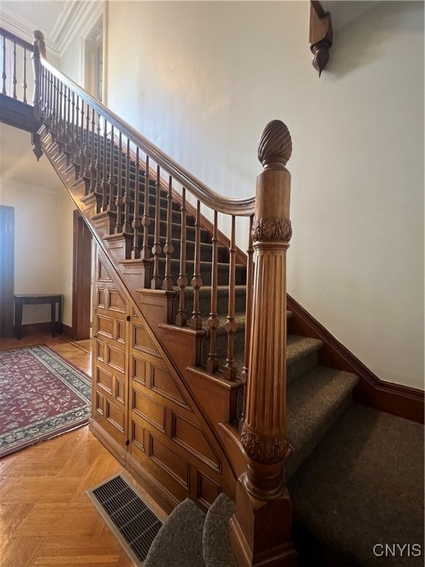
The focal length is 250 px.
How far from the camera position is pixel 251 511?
76 cm

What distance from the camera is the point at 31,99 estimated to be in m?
4.32

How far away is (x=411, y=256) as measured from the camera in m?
1.43

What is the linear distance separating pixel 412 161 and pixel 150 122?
114 inches

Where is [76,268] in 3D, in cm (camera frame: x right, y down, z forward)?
(-243, -27, 443)

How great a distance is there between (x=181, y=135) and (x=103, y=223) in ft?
5.29

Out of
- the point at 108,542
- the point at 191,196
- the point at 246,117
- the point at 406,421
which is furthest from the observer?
the point at 191,196

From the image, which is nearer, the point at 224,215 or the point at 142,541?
the point at 142,541

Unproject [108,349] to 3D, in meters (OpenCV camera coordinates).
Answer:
(-0.75, 0.48, 1.80)

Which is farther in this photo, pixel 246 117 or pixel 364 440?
pixel 246 117

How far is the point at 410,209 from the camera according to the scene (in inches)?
56.6

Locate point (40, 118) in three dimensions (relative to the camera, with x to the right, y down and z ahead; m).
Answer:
(-1.94, -1.87, 2.81)

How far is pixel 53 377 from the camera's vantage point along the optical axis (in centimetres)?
291

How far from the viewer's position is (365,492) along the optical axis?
0.92 metres

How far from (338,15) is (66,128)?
7.80 ft

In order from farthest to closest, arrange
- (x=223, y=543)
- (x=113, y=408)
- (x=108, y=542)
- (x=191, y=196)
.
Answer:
(x=191, y=196) > (x=113, y=408) > (x=108, y=542) > (x=223, y=543)

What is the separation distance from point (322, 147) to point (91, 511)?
2619mm

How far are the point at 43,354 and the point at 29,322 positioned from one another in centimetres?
137

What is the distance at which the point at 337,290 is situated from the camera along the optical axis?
5.58ft

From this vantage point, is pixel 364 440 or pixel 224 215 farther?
pixel 224 215

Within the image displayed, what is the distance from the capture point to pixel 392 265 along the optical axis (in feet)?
4.91

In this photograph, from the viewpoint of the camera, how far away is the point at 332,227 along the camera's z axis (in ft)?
5.62

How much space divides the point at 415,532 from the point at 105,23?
597 cm
